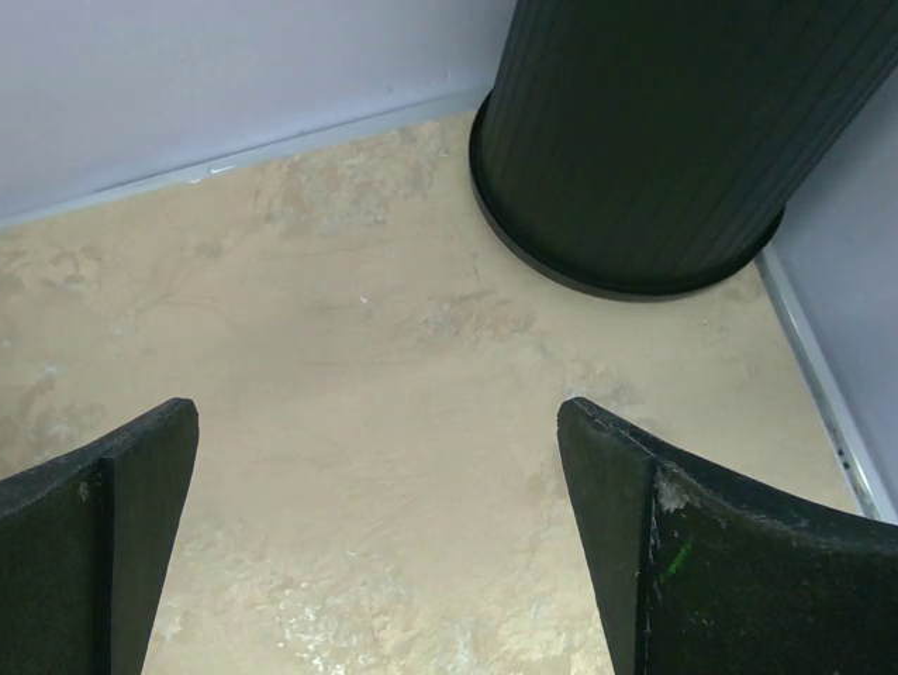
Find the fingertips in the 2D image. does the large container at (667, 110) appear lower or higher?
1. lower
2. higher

2.

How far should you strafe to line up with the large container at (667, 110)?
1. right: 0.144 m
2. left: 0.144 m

1.

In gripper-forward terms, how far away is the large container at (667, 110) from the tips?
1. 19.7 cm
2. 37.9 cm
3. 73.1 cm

1.

